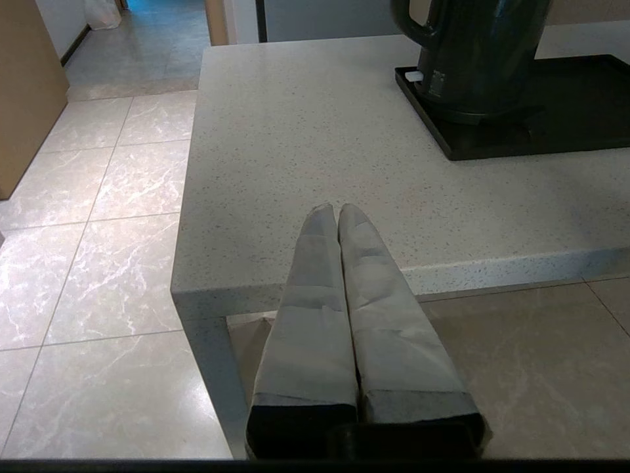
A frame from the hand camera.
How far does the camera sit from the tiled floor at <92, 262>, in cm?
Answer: 152.5 cm, roughly.
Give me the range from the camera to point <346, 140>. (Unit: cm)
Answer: The camera is 53.5 cm from point <346, 140>.
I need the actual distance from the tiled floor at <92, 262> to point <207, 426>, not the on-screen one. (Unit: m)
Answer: 0.799 m or so.
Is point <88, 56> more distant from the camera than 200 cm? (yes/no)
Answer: yes
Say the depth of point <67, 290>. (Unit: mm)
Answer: It's about 1421 mm away.
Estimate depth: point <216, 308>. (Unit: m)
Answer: Roughly 0.369 m.
